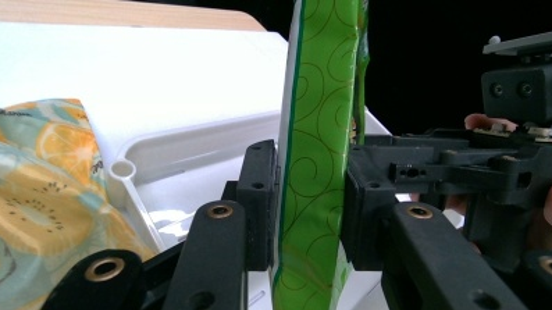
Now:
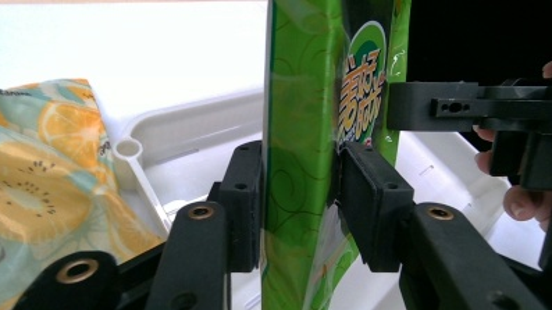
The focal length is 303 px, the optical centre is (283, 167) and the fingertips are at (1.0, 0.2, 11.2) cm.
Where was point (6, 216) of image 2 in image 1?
[22, 231]
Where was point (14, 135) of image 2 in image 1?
[29, 157]
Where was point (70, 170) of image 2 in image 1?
[80, 190]
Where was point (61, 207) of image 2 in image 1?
[68, 224]
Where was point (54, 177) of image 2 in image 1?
[64, 196]
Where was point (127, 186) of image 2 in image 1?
[117, 204]
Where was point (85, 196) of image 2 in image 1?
[87, 214]
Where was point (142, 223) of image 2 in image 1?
[138, 239]
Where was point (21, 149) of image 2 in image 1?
[38, 171]
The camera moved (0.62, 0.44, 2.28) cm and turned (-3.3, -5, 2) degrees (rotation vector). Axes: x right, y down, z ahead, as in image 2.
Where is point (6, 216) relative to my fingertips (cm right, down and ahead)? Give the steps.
Match in image 1: (22, 231)
Lens distortion: small
With the camera's turn undone = (22, 231) rotated by (3.3, 5, -2) degrees = (69, 217)
Disparity in x = 69 - 6 = 63 px
Pixels from centre = 69 - 283 = -214 px
Depth = (focal length · move right - pixels from centre · move ahead) / disparity = (303 · 0.62 - (-214) · 2.28) / 63 = (187.86 - (-487.92)) / 63 = 675.78 / 63 = 10.7 cm
Right of the camera = (x - centre x) · depth / focal length = (6 - 283) · 10.7 / 303 = -9.8 cm
Down from the camera = (y - centre y) · depth / focal length = (216 - 167) · 10.7 / 303 = 1.7 cm
From the fingertips = (right, down, depth) - fingertips = (-9.8, 1.7, 10.7) - (1.0, 0.2, 11.2) = (-10.8, 1.5, -0.5) cm
Between the fingers? no
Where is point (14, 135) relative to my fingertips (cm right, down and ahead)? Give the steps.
Match in image 1: (29, 157)
Lens distortion: small
With the camera's turn undone = (29, 157) rotated by (3.3, 5, -2) degrees = (70, 149)
Disparity in x = 70 - 14 = 56 px
Pixels from centre = 70 - 283 = -213 px
Depth = (focal length · move right - pixels from centre · move ahead) / disparity = (303 · 0.62 - (-213) · 2.28) / 56 = (187.86 - (-485.64)) / 56 = 673.5 / 56 = 12.0 cm
Right of the camera ≈ -10.8 cm
Down from the camera ≈ -1.3 cm
From the fingertips = (right, down, depth) - fingertips = (-10.8, -1.3, 12.0) - (1.0, 0.2, 11.2) = (-11.8, -1.5, 0.8) cm
Between the fingers? no
